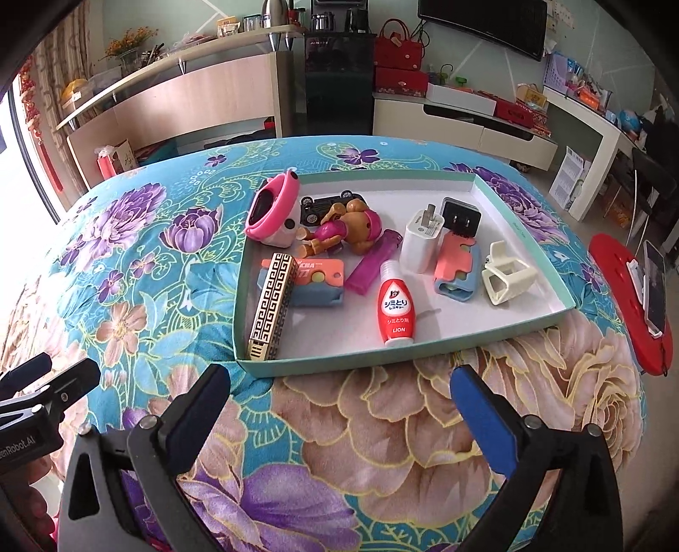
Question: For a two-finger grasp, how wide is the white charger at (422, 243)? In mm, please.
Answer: 29 mm

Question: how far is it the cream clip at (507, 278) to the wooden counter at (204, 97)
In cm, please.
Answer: 165.6 cm

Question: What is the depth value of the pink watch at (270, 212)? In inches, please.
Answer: 7.8 in

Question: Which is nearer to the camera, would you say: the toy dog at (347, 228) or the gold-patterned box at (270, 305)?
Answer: the gold-patterned box

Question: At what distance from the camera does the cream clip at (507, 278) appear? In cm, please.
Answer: 18.4 cm

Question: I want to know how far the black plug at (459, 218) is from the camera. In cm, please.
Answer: 22.1 cm

